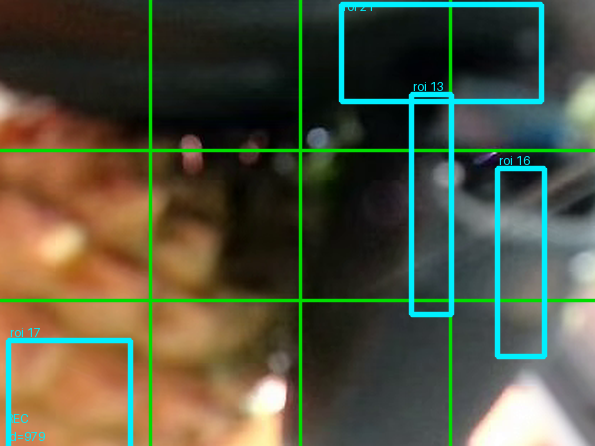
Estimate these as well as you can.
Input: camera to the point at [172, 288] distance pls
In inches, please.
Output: Roughly 2.5 inches.
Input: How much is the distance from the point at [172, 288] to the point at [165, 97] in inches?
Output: Roughly 1.1 inches.
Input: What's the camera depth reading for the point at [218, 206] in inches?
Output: Roughly 2.9 inches.
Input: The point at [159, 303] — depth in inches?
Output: Roughly 2.4 inches.
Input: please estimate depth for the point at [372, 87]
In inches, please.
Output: Roughly 2.5 inches.
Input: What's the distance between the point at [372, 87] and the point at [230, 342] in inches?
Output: Roughly 1.7 inches.
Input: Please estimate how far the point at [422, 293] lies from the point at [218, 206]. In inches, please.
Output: Roughly 1.4 inches.
